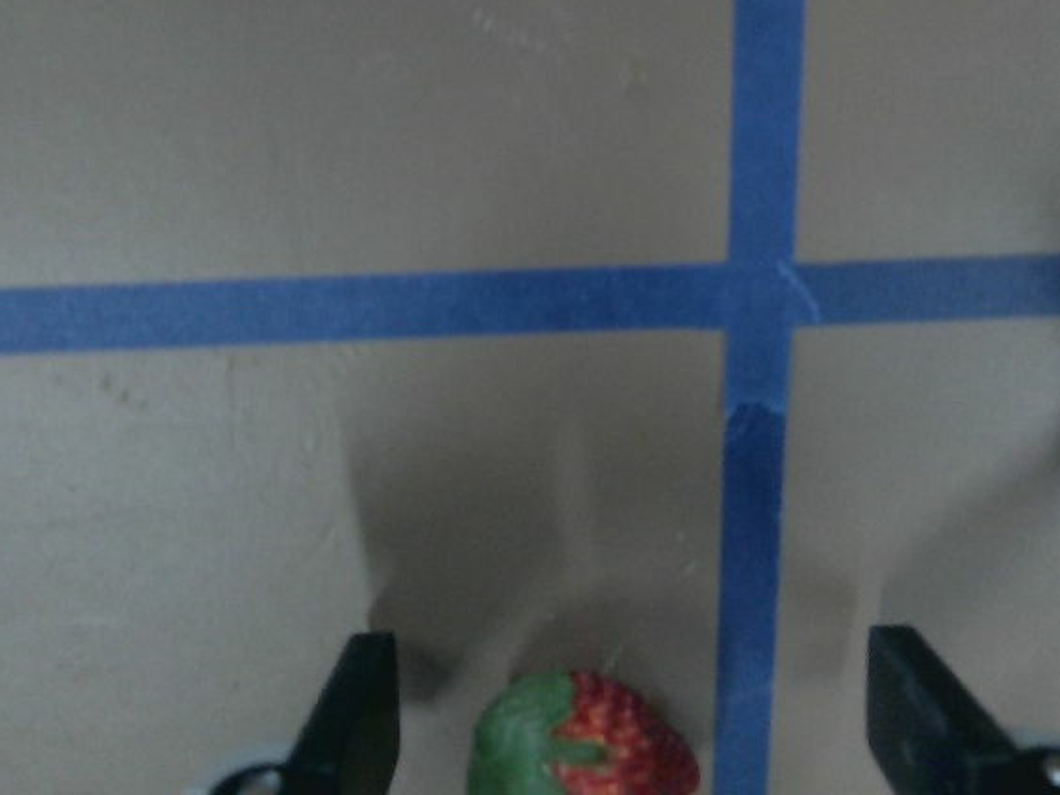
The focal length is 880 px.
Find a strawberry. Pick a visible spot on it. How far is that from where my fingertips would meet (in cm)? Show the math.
Where the fingertips would meet: pixel (627, 660), depth ~ 16.0 cm
Strawberry: pixel (565, 733), depth ~ 13.2 cm
Forward = object depth - fingertip depth = 13.2 - 16.0 = -2.8 cm
Right of the fingertips ~ -1.2 cm
Down from the fingertips ~ 0.1 cm
Distance = sqrt(forward**2 + right**2 + down**2) = sqrt((-2.8)**2 + (-1.2)**2 + 0.1**2) = 3.0 cm
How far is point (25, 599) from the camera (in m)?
0.139
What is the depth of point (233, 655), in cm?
14.4
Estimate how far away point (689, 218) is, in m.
0.129
